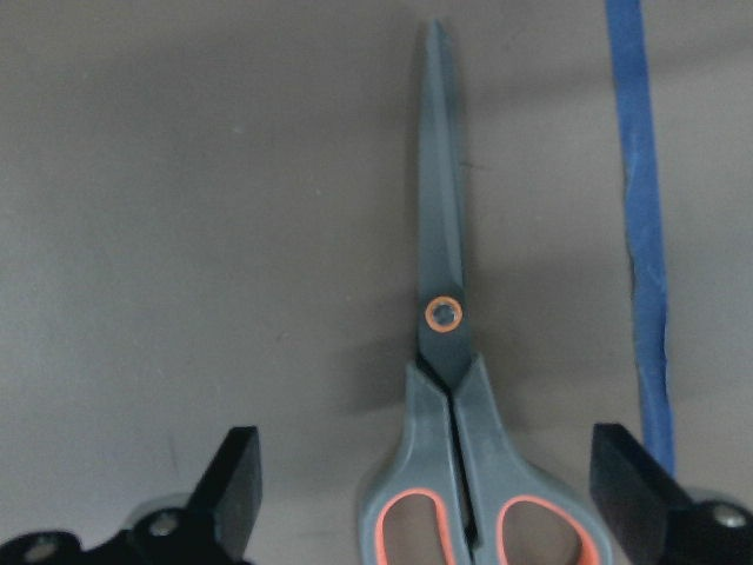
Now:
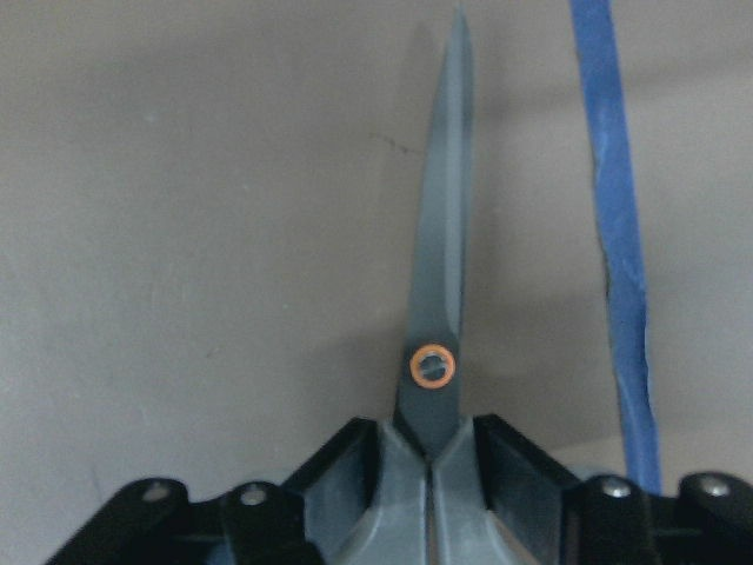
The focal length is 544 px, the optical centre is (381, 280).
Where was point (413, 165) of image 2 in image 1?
[466, 176]
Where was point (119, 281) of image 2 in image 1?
[202, 272]
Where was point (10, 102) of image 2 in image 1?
[112, 111]
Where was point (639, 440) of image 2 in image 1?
[656, 425]
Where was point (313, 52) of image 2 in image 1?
[382, 74]
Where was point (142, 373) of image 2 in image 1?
[219, 354]
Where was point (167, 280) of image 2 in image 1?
[245, 272]
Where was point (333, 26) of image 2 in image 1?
[401, 52]
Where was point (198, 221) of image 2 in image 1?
[274, 221]
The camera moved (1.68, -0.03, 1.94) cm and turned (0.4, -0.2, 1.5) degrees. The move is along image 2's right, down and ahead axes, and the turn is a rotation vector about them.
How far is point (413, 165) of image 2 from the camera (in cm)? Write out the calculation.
In image 1: (466, 176)
Lens distortion: small
Corrected for the turn = (466, 176) rotated by (-0.4, 0.2, -1.5) degrees = (465, 178)
Shift in x = 465 − 413 = 52 px
Pixels from centre = 465 − 381 = 84 px
Depth = (focal length × move right − pixels from centre × move ahead) ÷ shift = (544 × 1.68 − 84 × 1.94) ÷ 52 = (913.92 − 162.96) ÷ 52 = 750.96 ÷ 52 = 14.4 cm
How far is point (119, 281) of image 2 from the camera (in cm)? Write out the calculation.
In image 1: (202, 272)
Lens distortion: small
Corrected for the turn = (202, 272) rotated by (-0.4, 0.2, -1.5) degrees = (204, 280)
Shift in x = 204 − 119 = 85 px
Pixels from centre = 204 − 381 = -177 px
Depth = (focal length × move right − pixels from centre × move ahead) ÷ shift = (544 × 1.68 − (-177) × 1.94) ÷ 85 = (913.92 − (-343.38)) ÷ 85 = 1257.3 ÷ 85 = 14.8 cm
